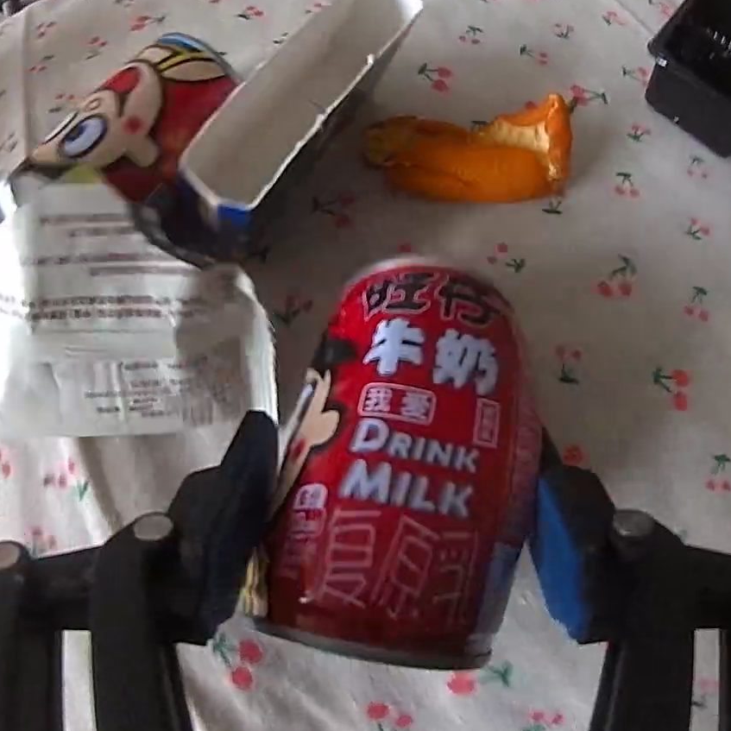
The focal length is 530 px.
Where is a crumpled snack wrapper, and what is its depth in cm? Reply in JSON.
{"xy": [109, 301], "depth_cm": 11.3}
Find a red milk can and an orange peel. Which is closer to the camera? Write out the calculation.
Red milk can: pixel (411, 464), depth ≈ 8.6 cm
Orange peel: pixel (480, 153), depth ≈ 17.2 cm
Depths: 8.6 < 17.2
Answer: red milk can
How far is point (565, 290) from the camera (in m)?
0.170
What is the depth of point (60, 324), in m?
0.110
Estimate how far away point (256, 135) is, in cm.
12.0
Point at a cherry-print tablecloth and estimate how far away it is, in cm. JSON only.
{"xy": [712, 352], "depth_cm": 16.1}
